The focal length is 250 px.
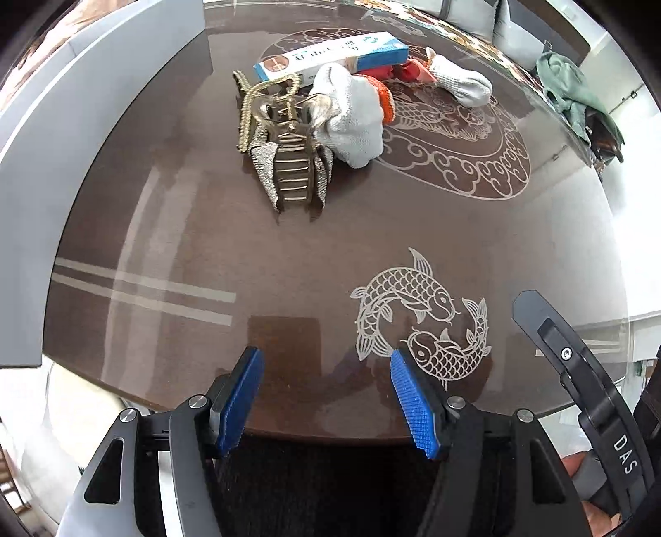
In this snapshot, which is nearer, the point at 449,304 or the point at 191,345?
the point at 191,345

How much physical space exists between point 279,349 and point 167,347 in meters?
0.070

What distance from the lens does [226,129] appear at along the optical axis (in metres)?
0.165

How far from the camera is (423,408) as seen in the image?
0.244 feet

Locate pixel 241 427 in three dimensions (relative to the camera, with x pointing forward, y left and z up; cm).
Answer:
(8.1, 3.1, -5.3)

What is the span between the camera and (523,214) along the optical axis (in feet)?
0.656

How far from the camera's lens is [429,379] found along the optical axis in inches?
3.40

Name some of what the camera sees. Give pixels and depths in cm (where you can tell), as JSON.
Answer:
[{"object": "glossy dark-brown bench", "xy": [186, 231], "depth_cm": 14.6}, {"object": "blue-and-white carton", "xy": [330, 54]}, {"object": "container wall", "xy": [95, 123]}]

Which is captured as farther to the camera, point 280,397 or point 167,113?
point 167,113

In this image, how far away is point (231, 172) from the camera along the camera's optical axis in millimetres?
158

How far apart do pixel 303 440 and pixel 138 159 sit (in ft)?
0.796

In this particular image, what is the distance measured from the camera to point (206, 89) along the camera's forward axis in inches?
6.78

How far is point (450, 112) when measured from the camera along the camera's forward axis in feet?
0.700

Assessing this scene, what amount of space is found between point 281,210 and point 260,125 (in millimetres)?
63

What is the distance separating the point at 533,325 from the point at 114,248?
255 millimetres

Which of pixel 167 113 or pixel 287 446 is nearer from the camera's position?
pixel 287 446

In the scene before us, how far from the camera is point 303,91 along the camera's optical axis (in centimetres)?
17.7

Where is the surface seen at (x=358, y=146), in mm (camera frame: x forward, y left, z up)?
(138, -22, 85)
